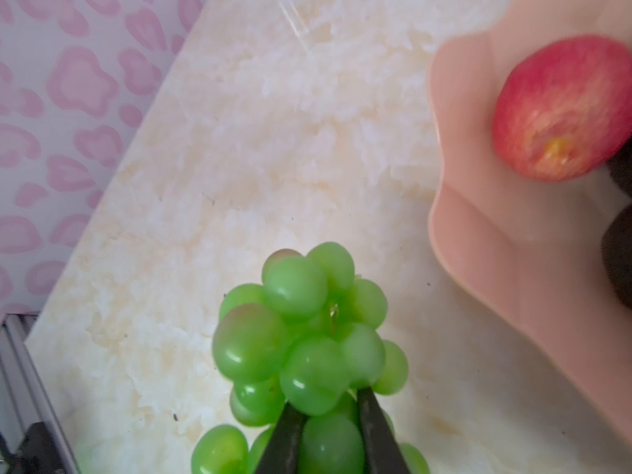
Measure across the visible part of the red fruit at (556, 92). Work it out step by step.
True size ≈ 5.5 cm
Opposite edges: (530, 55), (605, 161)
Apparent size = √((605 − 530)² + (161 − 55)²) = 130 px
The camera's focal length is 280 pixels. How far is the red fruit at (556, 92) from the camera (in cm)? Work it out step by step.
Distance from the camera = focal length × true size ÷ apparent size = 280 × 5.5 ÷ 130 = 11.8 cm
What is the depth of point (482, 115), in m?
0.157
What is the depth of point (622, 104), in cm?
11.2
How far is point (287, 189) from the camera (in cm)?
26.2
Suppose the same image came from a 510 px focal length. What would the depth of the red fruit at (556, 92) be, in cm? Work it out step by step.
Distance from the camera = focal length × true size ÷ apparent size = 510 × 5.5 ÷ 130 = 21.6 cm
